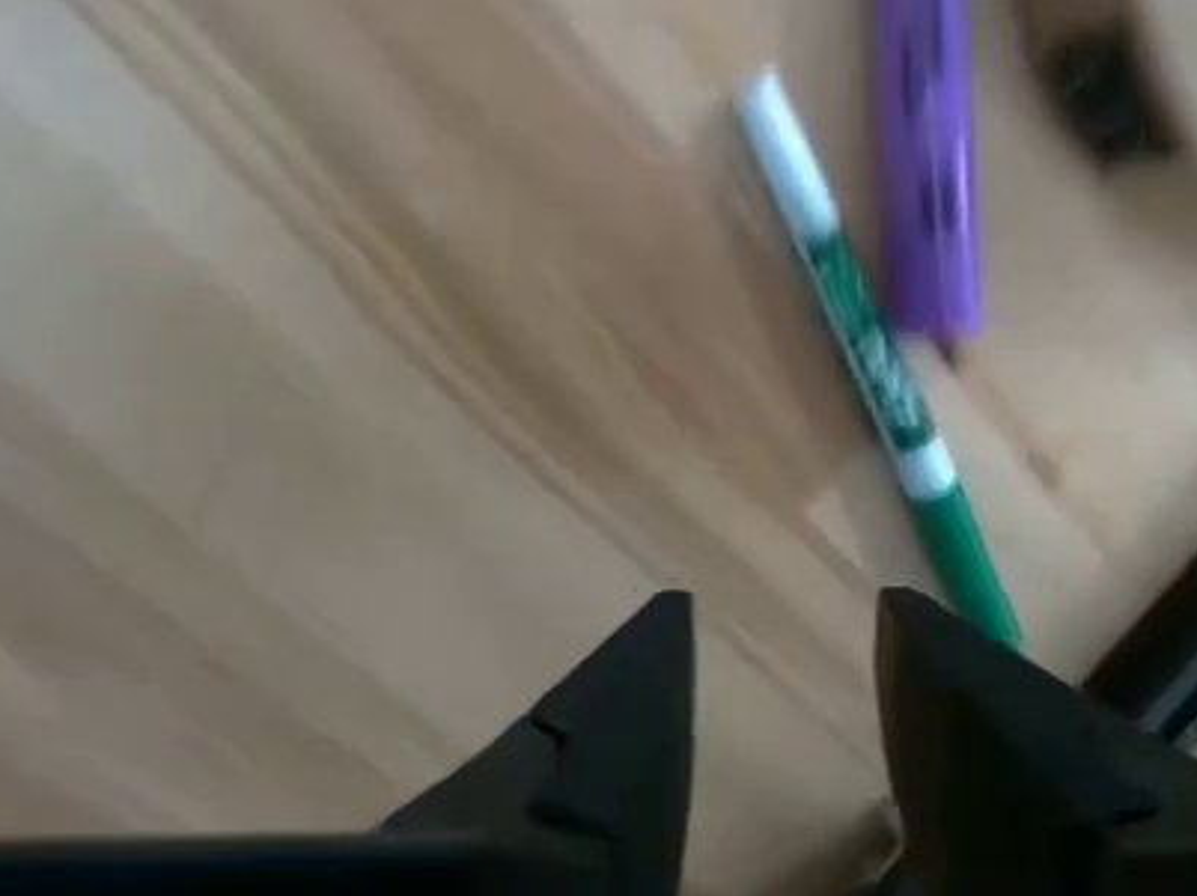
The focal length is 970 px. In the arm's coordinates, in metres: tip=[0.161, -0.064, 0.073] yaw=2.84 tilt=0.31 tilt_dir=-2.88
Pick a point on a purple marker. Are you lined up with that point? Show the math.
Purple marker: at (927, 132)
Spot straight below the gripper: (637, 468)
Error right in the picture ~ 0.055 m
Error up in the picture ~ 0.066 m
Picture right, in the arm's axes = (cos(yaw), sin(yaw)) = (cos(2.84), sin(2.84)) = (-0.955, 0.297)
Picture up, in the arm's axes = (-sin(yaw), cos(yaw)) = (-0.297, -0.955)
Move = error right * picture right + error up * picture up = 0.055 * (-0.955, 0.297) + 0.066 * (-0.297, -0.955) = (-0.072, -0.047) m
New position = tip + move = (0.161, -0.064) + (-0.072, -0.047) = (0.089, -0.111) m
Distance to move = sqrt((-0.072)**2 + (-0.047)**2) = 0.086 m
Lined up (within 0.02 m)? 0.086 >= 0.02, so no
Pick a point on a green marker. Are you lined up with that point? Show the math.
Green marker: at (867, 337)
Spot straight below the gripper: (637, 468)
Error right in the picture ~ 0.047 m
Error up in the picture ~ 0.026 m
Picture right, in the arm's axes = (cos(yaw), sin(yaw)) = (cos(2.84), sin(2.84)) = (-0.955, 0.297)
Picture up, in the arm's axes = (-sin(yaw), cos(yaw)) = (-0.297, -0.955)
Move = error right * picture right + error up * picture up = 0.047 * (-0.955, 0.297) + 0.026 * (-0.297, -0.955) = (-0.053, -0.011) m
New position = tip + move = (0.161, -0.064) + (-0.053, -0.011) = (0.108, -0.075) m
Distance to move = sqrt((-0.053)**2 + (-0.011)**2) = 0.054 m
Lined up (within 0.02 m)? 0.054 >= 0.02, so no
